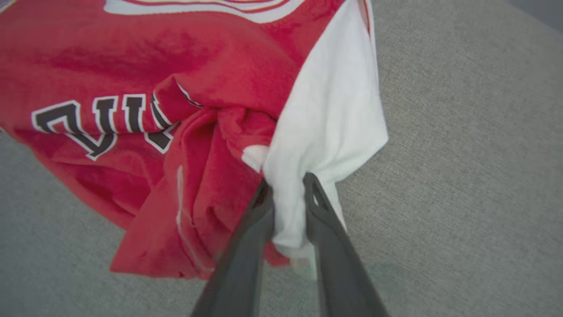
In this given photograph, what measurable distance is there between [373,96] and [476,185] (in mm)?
102

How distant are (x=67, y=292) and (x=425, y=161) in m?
0.27

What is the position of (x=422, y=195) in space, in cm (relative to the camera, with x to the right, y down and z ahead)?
(9.4, 2.4, 14.2)

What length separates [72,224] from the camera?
0.15 m

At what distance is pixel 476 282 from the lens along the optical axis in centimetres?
13.4

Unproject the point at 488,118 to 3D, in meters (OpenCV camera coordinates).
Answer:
(0.151, -0.029, 0.151)

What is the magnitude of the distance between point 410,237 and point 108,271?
203 millimetres

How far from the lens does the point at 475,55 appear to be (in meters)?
0.16

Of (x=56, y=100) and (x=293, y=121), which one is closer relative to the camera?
(x=293, y=121)

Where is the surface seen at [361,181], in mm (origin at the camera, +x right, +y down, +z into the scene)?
(53, 15, 143)

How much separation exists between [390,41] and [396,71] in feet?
0.09

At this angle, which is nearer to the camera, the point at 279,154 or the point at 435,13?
the point at 279,154

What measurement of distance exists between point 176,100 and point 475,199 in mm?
201

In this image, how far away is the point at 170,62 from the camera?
0.11 m

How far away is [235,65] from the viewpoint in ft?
0.33

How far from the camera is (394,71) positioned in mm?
155

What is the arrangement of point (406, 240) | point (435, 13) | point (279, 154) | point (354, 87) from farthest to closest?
point (435, 13)
point (406, 240)
point (354, 87)
point (279, 154)

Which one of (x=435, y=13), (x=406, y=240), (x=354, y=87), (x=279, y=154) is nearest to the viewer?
(x=279, y=154)

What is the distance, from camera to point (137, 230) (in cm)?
10.7

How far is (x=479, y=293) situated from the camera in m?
0.13

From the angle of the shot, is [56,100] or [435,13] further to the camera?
[435,13]

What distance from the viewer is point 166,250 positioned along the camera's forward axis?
100mm

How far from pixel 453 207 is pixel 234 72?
160 mm
